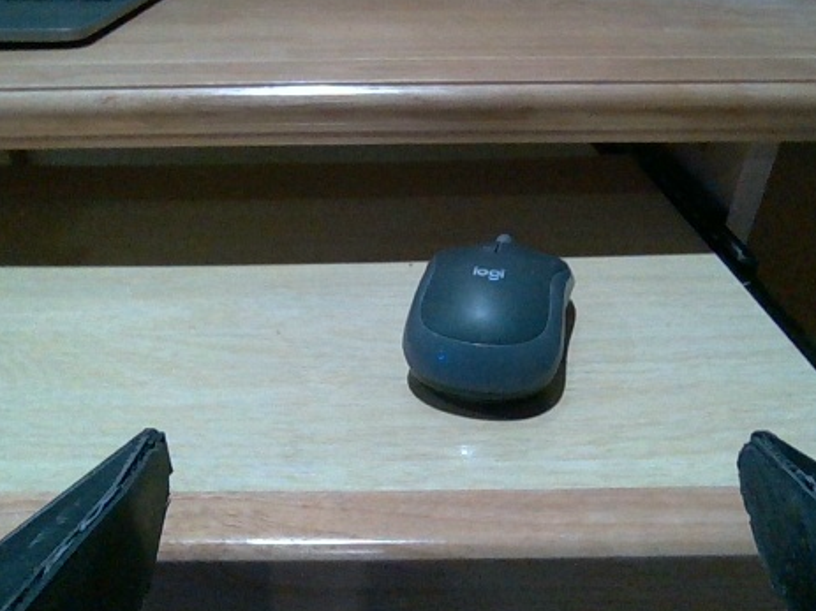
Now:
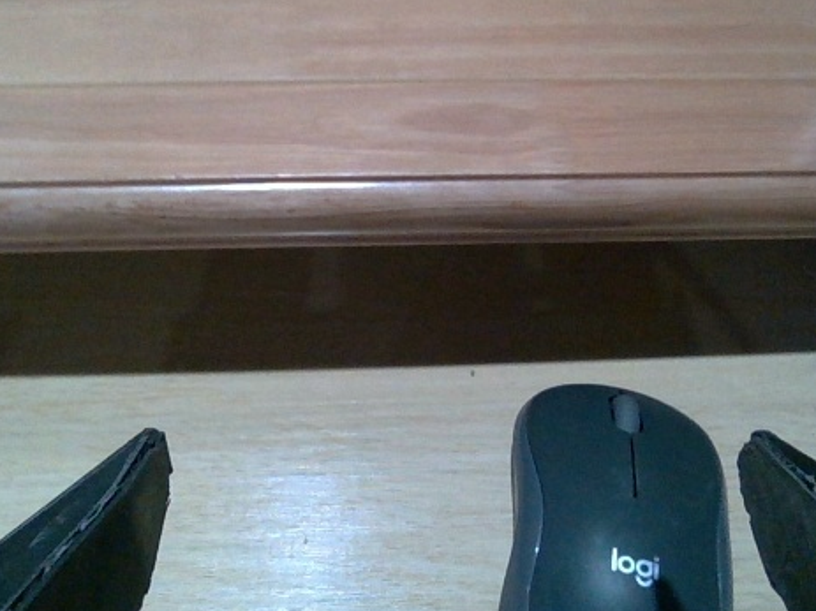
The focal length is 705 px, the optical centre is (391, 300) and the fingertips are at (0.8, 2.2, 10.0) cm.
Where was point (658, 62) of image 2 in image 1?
[519, 50]
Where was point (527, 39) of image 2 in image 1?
[439, 49]
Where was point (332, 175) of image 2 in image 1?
[305, 82]
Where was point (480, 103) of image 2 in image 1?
[401, 64]
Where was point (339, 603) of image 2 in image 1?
[299, 356]
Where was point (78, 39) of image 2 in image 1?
[165, 50]
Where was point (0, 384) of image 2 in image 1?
[77, 270]
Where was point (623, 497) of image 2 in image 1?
[487, 251]
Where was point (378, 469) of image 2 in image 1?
[334, 304]
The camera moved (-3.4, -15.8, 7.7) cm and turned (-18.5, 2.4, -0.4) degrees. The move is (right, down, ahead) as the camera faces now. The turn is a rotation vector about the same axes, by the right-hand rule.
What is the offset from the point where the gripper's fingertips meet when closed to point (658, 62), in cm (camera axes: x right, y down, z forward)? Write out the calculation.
In image 1: (519, 50)
Lens distortion: small
Without the rotation = (519, 50) rotated by (18.5, -2.4, 0.4) degrees = (513, -247)
Shift in y = -247 - 62 = -309 px
Pixels from centre = -247 - 300 = -547 px
Depth = (focal length * move down - pixels from centre * move ahead) / shift = (705 * (-15.8) - (-547) * 7.7) / (-309) = (-11139 - (-4211.9)) / (-309) = -6927.1 / (-309) = 22.4 cm
Right of the camera = (x - centre x) * depth / focal length = (658 - 391) * 22.4 / 705 = 8.5 cm
Down from the camera = (y - centre y) * depth / focal length = (62 - 300) * 22.4 / 705 = -7.6 cm
Offset = (right, down, depth) - fingertips = (8.5, -7.6, 22.4) - (0.8, 2.2, 10.0) = (7.7, -9.8, 12.4) cm
Between the fingers? no
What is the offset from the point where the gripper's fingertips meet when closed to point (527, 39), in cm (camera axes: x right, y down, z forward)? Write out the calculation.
In image 1: (439, 49)
Lens distortion: small
Without the rotation = (439, 49) rotated by (18.5, -2.4, 0.4) degrees = (419, -251)
Shift in y = -251 - 39 = -290 px
Pixels from centre = -251 - 300 = -551 px
Depth = (focal length * move down - pixels from centre * move ahead) / shift = (705 * (-15.8) - (-551) * 7.7) / (-290) = (-11139 - (-4242.7)) / (-290) = -6896.3 / (-290) = 23.8 cm
Right of the camera = (x - centre x) * depth / focal length = (527 - 391) * 23.8 / 705 = 4.6 cm
Down from the camera = (y - centre y) * depth / focal length = (39 - 300) * 23.8 / 705 = -8.8 cm
Offset = (right, down, depth) - fingertips = (4.6, -8.8, 23.8) - (0.8, 2.2, 10.0) = (3.8, -11.0, 13.8) cm
Between the fingers? no
